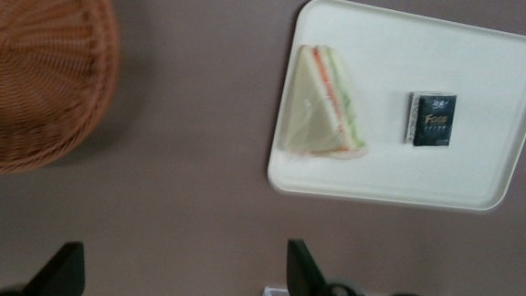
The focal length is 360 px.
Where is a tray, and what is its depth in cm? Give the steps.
Pixel: (480, 57)
Endpoints: (386, 201), (423, 16)
Apparent size = sqrt((423 - 386)^2 + (201 - 16)^2) = 189 px
True size ≈ 27.0 cm
Distance = focal length * true size / apparent size = 360 * 27.0 / 189 = 51.4 cm
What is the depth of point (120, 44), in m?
0.438
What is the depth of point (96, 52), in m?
0.410
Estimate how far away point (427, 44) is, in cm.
48.3
